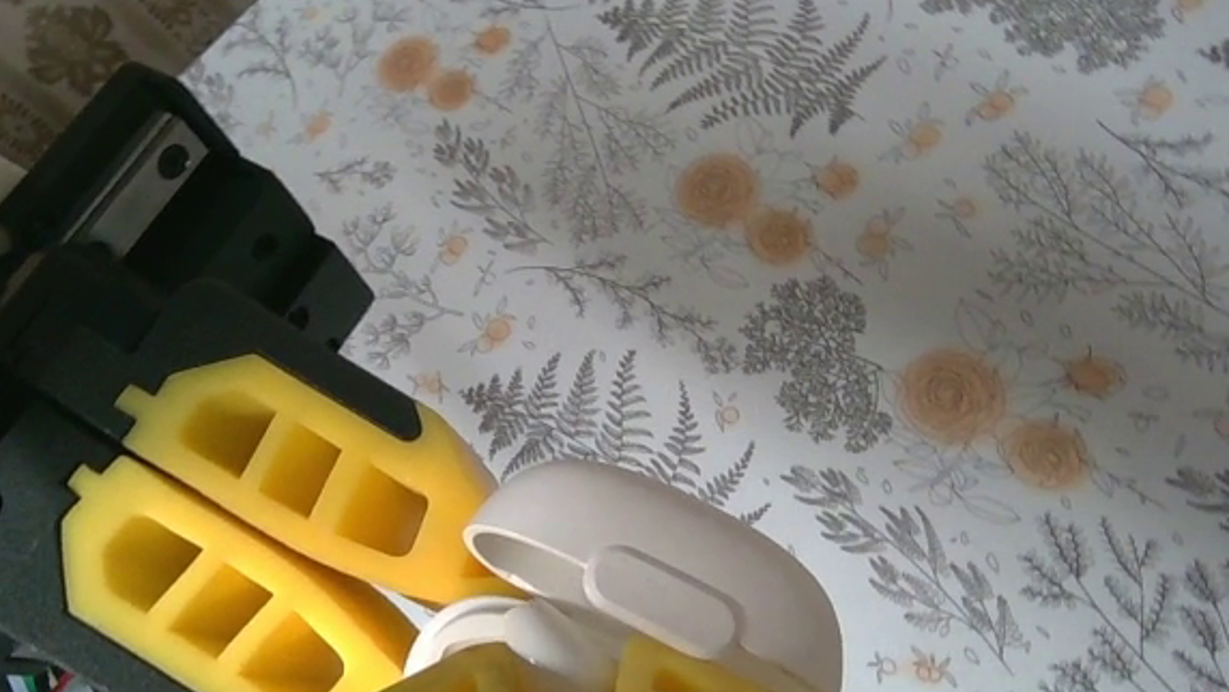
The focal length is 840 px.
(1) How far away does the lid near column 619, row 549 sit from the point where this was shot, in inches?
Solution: About 3.6in
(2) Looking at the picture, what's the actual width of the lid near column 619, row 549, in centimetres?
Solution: About 1.6cm
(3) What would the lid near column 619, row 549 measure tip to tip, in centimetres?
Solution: About 4.3cm
